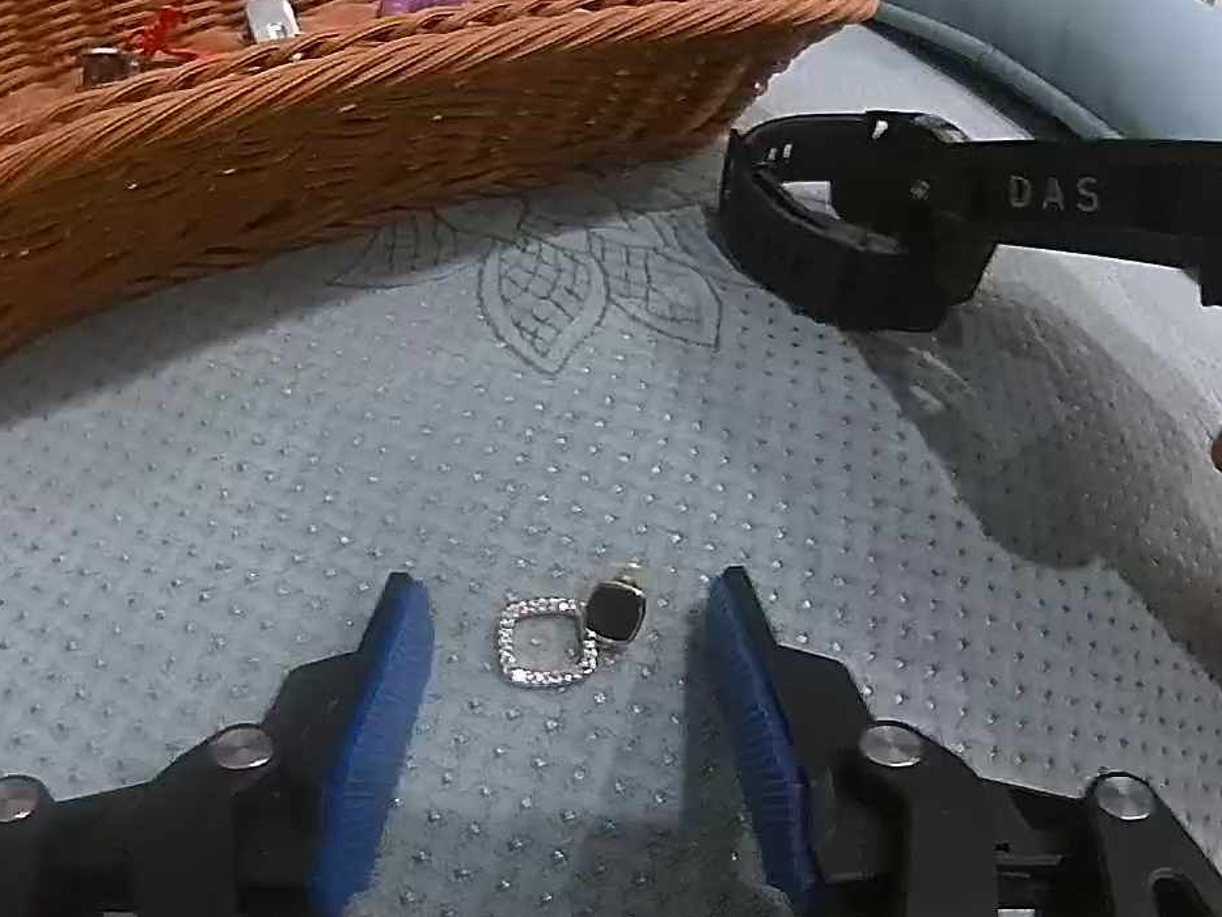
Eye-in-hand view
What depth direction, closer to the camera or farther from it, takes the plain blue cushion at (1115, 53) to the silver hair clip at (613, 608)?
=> closer
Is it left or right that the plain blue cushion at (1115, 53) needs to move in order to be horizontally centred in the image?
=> left
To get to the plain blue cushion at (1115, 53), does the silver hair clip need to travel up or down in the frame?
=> up
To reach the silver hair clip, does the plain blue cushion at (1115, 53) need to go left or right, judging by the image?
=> left
